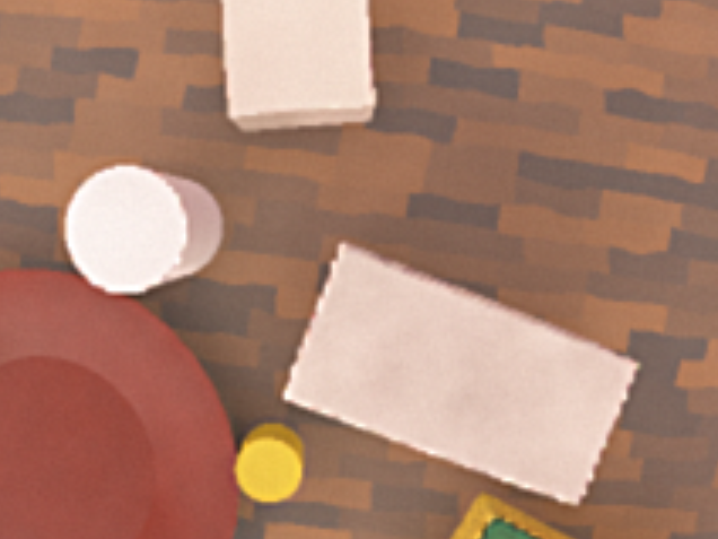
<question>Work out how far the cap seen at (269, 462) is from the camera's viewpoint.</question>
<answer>About 0.350m</answer>
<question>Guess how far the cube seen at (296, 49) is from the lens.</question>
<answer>About 0.316m</answer>
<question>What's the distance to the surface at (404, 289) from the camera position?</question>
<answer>About 0.298m</answer>
